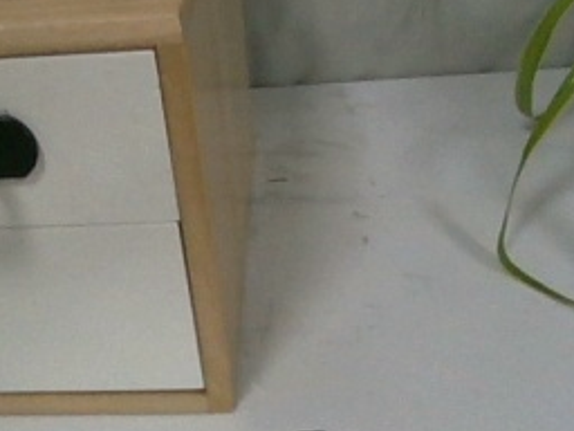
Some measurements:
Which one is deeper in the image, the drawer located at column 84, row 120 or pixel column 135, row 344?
pixel column 135, row 344
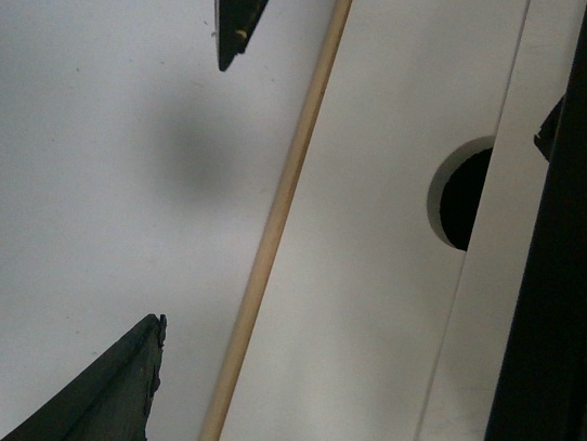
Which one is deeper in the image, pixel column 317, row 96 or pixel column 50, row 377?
pixel column 317, row 96
